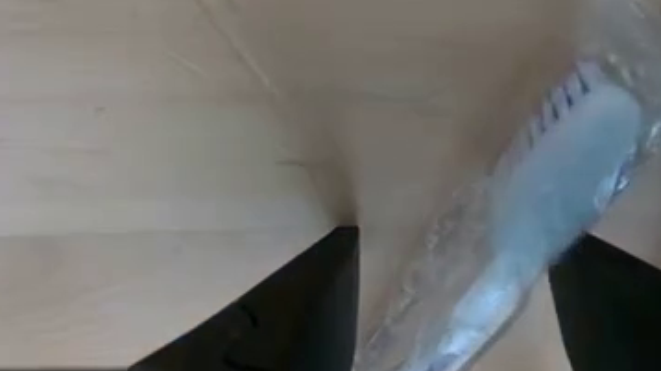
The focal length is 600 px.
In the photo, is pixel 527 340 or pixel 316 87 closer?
pixel 316 87

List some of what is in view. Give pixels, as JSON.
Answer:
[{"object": "toothbrush", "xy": [560, 183]}]

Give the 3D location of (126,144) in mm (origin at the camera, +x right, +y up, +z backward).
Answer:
(-30, 6, -92)

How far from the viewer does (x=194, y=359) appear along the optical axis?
0.06 metres

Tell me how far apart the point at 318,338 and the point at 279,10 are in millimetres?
41

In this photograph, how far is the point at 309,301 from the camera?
7.5 centimetres

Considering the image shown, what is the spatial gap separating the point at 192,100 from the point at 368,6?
0.03m

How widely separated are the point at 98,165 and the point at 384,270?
54 millimetres

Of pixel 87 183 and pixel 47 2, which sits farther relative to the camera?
pixel 87 183

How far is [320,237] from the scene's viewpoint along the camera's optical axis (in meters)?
0.11

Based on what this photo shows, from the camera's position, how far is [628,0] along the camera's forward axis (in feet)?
0.24

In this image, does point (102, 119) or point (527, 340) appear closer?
point (102, 119)

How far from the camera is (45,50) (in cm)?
8.0

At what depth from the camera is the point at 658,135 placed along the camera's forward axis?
3.62 inches

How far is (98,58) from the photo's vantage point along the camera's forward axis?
81 millimetres

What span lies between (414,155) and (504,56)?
0.073 ft

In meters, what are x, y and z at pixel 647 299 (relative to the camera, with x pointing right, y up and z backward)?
(0.040, -0.014, -0.072)

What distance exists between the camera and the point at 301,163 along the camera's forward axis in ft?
0.31
